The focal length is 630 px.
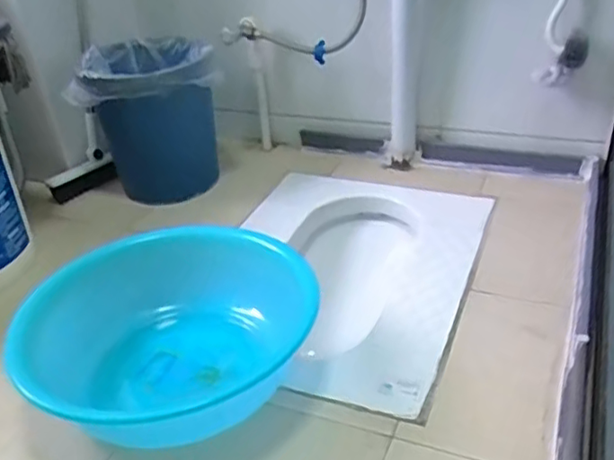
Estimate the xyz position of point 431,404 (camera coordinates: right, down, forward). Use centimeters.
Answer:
(15.0, 21.0, 75.2)

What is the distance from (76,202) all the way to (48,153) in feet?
0.36

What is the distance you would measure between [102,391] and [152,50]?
733 millimetres

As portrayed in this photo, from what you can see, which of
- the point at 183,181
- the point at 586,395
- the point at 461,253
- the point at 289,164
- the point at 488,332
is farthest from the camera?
the point at 289,164

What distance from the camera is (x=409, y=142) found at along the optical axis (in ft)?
4.09

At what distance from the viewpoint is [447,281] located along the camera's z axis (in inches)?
38.77

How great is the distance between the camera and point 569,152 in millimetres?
1171

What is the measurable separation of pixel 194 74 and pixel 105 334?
52.0 centimetres

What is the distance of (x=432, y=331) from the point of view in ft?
2.79

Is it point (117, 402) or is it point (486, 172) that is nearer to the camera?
point (117, 402)

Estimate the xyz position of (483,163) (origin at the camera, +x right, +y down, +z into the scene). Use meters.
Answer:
(0.352, -0.132, 1.250)

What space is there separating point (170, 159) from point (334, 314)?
46.4 centimetres

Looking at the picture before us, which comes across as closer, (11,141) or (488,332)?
(488,332)

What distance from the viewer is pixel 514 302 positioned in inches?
34.70

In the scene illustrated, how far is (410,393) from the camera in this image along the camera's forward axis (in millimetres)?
773

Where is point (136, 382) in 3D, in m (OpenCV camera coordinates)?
(-0.222, 0.198, 0.813)

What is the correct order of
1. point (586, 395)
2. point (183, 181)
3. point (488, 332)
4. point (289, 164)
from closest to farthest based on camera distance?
point (586, 395) < point (488, 332) < point (183, 181) < point (289, 164)

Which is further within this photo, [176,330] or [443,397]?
[176,330]

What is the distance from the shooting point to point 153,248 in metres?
0.83

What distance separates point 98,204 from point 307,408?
68.5 centimetres

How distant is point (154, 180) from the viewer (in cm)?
120.8

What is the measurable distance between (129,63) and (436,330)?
0.81 meters

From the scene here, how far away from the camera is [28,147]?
1226 millimetres
